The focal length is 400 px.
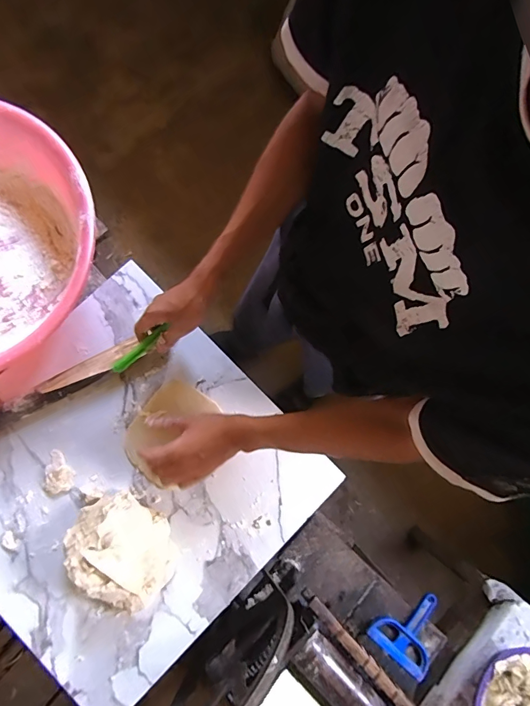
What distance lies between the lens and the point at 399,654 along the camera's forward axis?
0.768 m

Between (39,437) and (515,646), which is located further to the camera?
(515,646)

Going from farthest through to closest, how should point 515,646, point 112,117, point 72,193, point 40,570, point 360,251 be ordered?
1. point 112,117
2. point 515,646
3. point 72,193
4. point 40,570
5. point 360,251

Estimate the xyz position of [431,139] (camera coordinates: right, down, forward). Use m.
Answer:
(0.106, -0.136, 0.255)

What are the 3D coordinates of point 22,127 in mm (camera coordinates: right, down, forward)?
(-360, -335, 596)

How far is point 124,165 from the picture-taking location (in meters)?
1.698

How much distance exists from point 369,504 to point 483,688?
2.258ft

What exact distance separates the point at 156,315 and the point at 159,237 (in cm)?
123.3

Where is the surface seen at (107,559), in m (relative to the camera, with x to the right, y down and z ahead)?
(-0.203, 0.266, 0.511)

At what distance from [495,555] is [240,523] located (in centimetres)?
126.2

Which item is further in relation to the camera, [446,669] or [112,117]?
[112,117]

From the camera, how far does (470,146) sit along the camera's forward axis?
228 millimetres

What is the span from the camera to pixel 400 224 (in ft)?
1.052

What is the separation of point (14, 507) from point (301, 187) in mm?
606

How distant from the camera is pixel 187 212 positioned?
1.709 m

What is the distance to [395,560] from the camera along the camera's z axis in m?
1.329

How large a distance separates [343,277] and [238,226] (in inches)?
5.34

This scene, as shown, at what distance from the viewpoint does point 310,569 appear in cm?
80.0

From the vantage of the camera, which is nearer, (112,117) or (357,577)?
(357,577)

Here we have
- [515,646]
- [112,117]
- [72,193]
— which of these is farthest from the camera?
[112,117]

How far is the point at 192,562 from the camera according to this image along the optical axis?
59.2 centimetres

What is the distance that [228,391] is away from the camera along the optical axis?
0.633 metres

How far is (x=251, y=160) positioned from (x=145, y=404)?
4.765 ft
